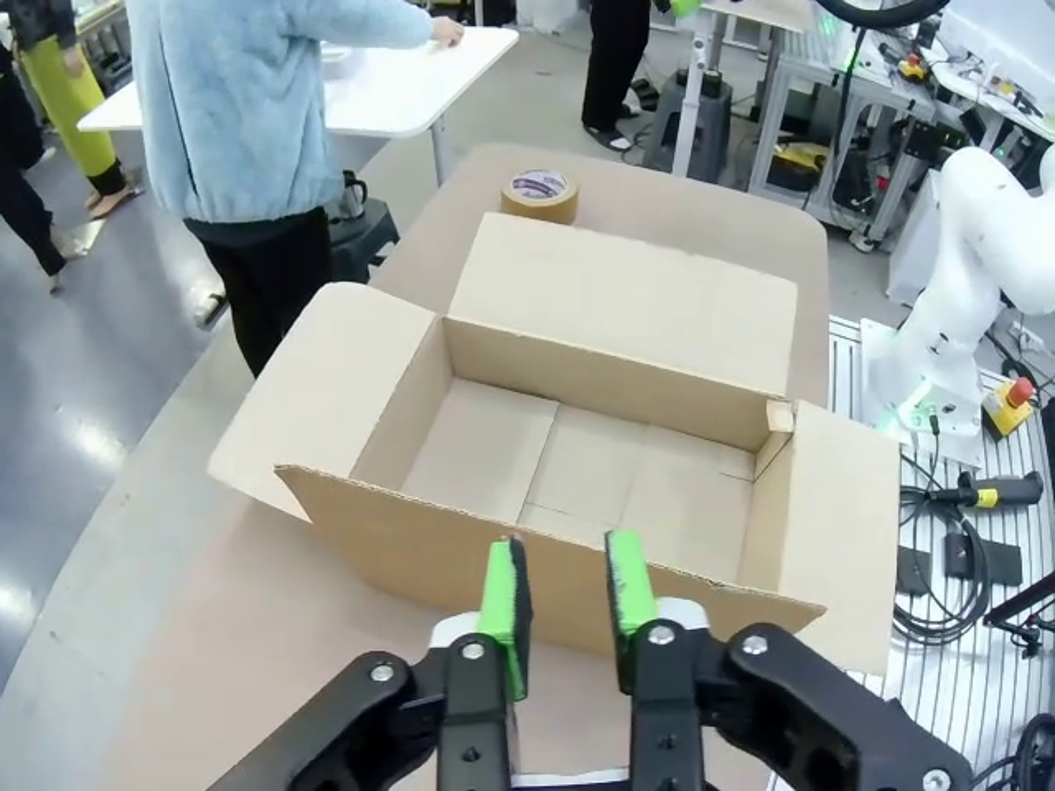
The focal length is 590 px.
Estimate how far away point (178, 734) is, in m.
0.434
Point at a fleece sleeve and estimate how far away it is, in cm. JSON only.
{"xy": [356, 23], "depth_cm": 71.1}
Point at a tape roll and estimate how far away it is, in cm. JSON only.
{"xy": [536, 193], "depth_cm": 77.9}
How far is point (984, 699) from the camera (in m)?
0.558
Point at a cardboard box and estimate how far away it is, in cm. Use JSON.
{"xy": [595, 388], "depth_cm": 59.9}
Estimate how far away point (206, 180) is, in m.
0.808
